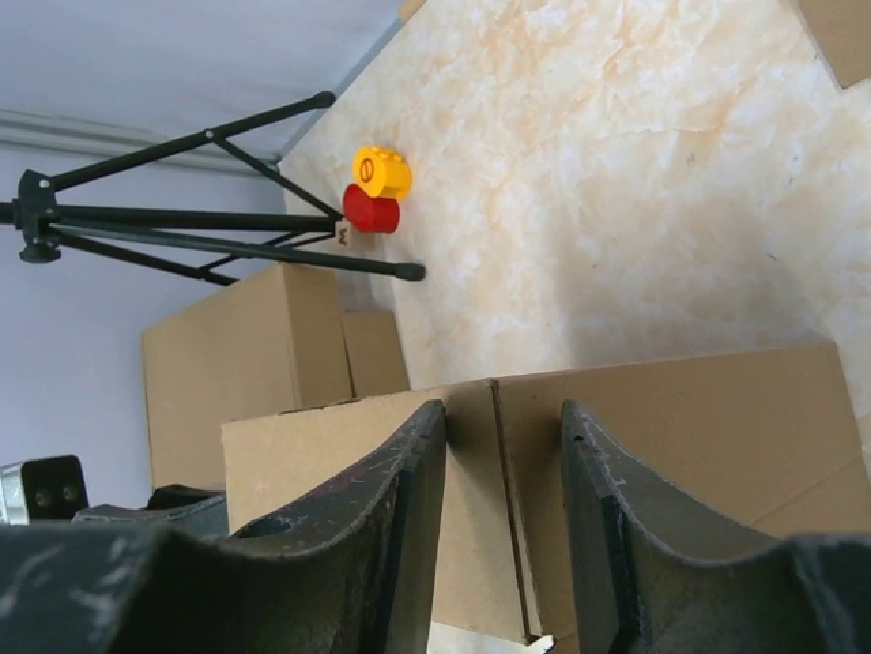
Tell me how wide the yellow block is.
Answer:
2.4 inches.
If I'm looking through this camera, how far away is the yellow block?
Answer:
22.4 inches.
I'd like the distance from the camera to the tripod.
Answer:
18.6 inches.
